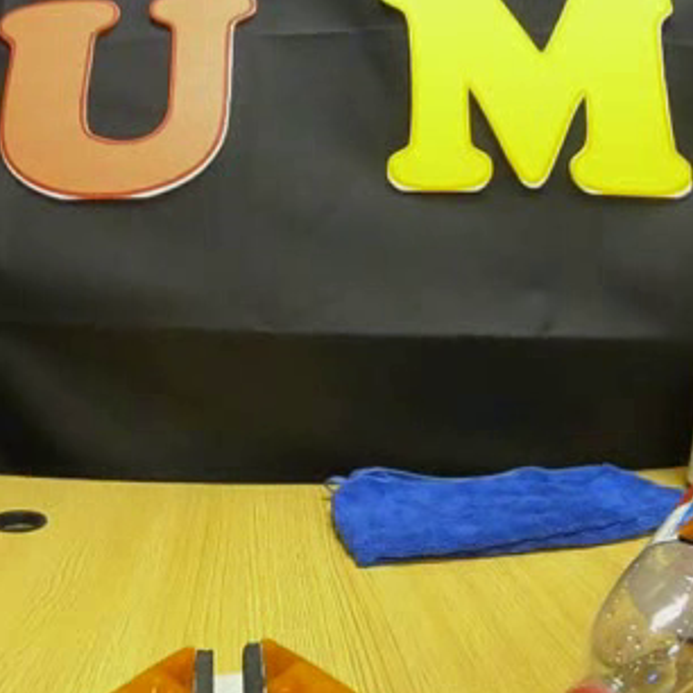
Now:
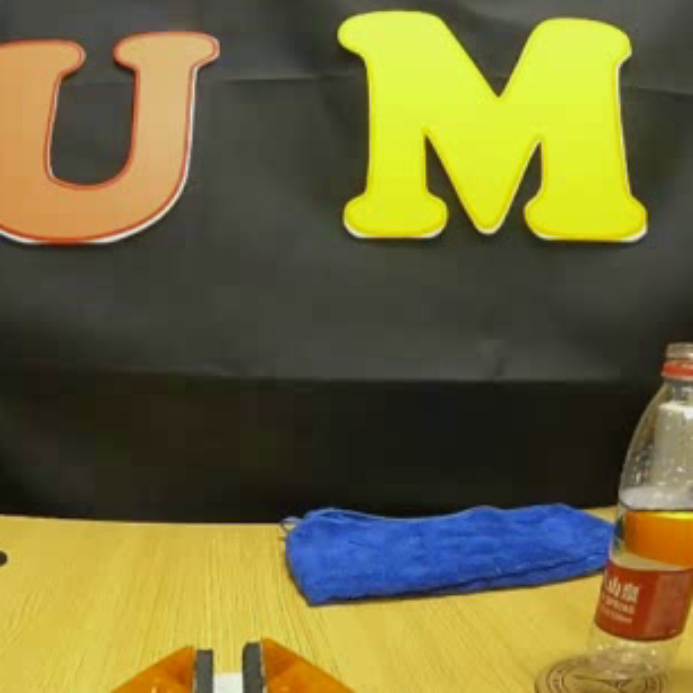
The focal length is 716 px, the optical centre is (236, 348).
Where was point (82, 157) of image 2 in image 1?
[119, 113]
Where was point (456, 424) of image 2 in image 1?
[503, 383]
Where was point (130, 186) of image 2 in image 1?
[168, 141]
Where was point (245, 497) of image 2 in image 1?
[290, 455]
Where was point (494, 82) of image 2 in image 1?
[537, 37]
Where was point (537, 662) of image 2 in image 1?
[589, 625]
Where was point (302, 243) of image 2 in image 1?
[345, 197]
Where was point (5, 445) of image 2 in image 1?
[43, 404]
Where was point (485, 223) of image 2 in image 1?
[531, 177]
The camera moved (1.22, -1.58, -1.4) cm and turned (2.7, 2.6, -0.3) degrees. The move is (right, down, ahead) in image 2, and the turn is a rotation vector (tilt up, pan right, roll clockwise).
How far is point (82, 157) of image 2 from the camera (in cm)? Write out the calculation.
Match in image 1: (119, 113)
Lens distortion: too large to triangulate
Depth by eye ≈ 80.2 cm
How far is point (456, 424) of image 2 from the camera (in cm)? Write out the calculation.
Match in image 1: (503, 383)
Lens distortion: too large to triangulate
Depth by eye ≈ 74.6 cm
